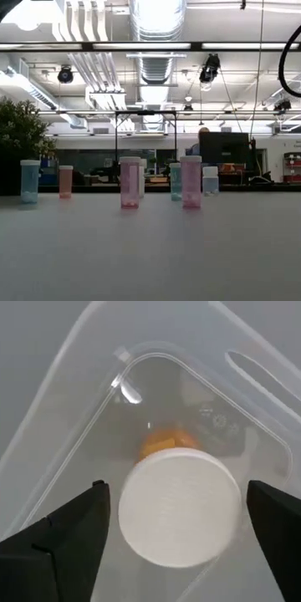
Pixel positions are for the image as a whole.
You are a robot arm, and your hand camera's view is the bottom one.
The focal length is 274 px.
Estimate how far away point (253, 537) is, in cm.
18.2
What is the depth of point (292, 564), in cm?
7.8
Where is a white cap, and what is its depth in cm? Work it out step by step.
Location: (180, 503)
Edges: (153, 562), (206, 453)
Size in the image = sqrt((206 - 153)**2 + (562 - 453)**2) = 121 px
True size ~ 4.5 cm
Depth = focal length * true size / size in the image = 274 * 4.5 / 121 = 10.2 cm
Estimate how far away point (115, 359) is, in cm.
15.0
